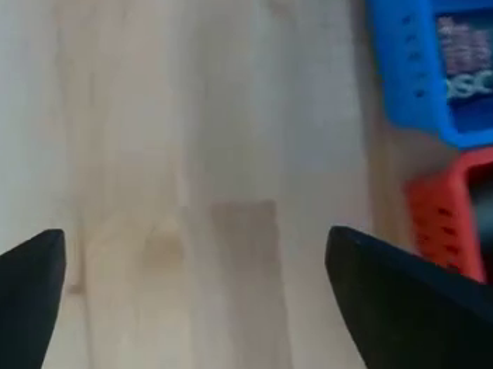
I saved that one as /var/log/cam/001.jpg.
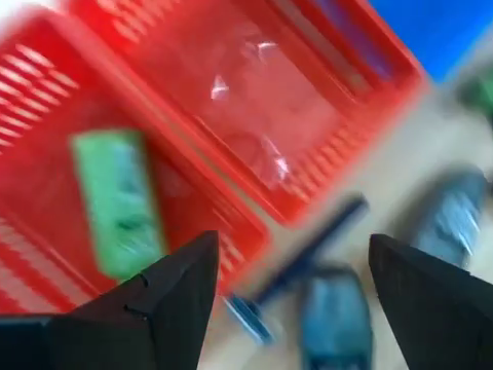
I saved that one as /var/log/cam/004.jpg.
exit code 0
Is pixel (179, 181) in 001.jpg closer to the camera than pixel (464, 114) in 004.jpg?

Yes.

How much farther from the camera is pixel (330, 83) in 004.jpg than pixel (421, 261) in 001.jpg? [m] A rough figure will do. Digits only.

0.13

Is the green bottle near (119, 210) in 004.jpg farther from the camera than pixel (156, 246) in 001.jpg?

No.

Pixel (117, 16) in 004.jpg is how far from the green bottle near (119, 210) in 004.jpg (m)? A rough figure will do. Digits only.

0.11

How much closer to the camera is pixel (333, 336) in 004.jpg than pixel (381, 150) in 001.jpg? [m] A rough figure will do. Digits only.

0.04

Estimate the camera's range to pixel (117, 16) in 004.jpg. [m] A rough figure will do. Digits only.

0.19

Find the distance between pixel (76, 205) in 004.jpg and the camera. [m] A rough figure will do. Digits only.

0.20

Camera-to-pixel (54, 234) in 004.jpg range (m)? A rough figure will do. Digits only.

0.20

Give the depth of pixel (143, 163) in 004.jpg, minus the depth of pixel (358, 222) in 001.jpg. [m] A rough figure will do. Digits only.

-0.04

